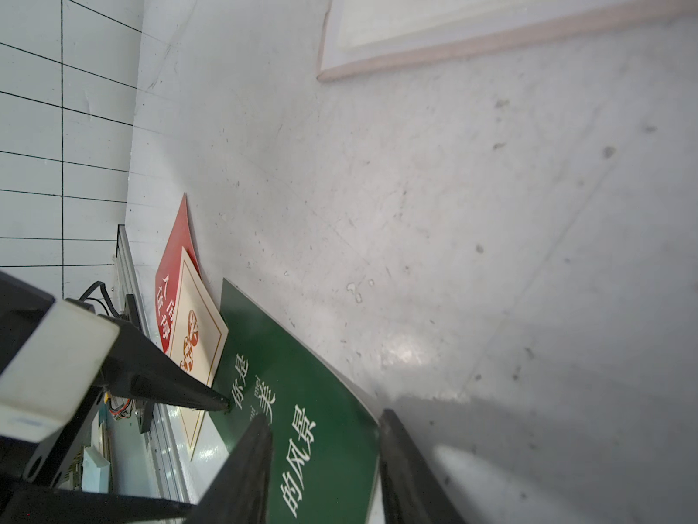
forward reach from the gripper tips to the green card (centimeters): 5
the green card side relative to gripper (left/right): left
